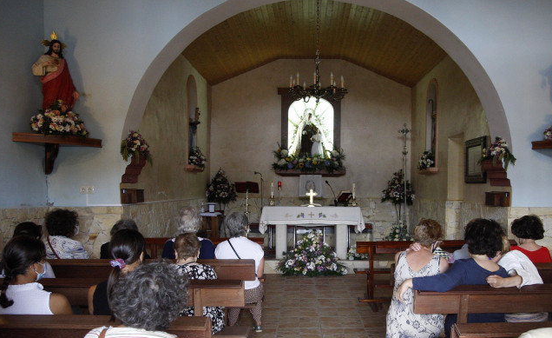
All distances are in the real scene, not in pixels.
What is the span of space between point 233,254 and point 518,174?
3.56 m

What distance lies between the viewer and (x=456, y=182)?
299 inches

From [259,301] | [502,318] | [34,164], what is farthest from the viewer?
[34,164]

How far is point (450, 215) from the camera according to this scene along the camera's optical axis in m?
7.51

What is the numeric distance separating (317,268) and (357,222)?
134cm

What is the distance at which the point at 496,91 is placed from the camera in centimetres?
490

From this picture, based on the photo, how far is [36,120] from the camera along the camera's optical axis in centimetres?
431

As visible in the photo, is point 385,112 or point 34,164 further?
point 385,112

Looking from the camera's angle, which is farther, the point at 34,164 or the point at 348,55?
the point at 348,55

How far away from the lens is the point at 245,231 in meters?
3.78

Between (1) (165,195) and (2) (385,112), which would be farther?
(2) (385,112)

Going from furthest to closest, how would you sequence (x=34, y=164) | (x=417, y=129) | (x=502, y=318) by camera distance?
(x=417, y=129), (x=34, y=164), (x=502, y=318)

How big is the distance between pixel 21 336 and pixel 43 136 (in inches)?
114

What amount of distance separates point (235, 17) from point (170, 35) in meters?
2.58

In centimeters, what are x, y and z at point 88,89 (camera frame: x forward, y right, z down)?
(497, -219, -94)

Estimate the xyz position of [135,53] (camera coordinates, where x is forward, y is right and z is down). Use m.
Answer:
(5.01, -1.66, -1.37)

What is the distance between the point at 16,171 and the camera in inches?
173

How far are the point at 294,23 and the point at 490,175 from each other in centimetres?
477

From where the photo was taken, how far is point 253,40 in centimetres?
870

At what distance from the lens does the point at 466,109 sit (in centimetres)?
689

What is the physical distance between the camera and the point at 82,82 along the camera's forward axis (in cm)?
498

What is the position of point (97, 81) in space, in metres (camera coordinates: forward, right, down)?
(4.98, -2.09, -1.03)

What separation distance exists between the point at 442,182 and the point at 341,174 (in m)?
2.73
